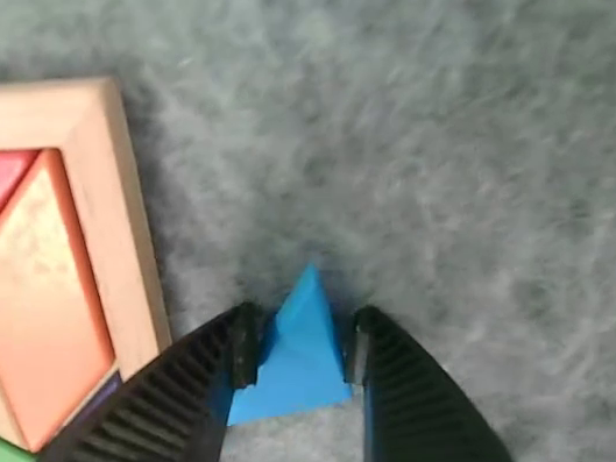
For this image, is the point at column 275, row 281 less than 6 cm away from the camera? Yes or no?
no
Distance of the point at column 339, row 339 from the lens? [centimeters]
12.5 cm
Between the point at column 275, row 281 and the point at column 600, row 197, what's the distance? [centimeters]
7.1 cm
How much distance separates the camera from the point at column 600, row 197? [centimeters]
11.2 cm
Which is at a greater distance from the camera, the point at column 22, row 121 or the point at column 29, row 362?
the point at column 29, row 362
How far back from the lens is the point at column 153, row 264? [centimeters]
11.7 cm
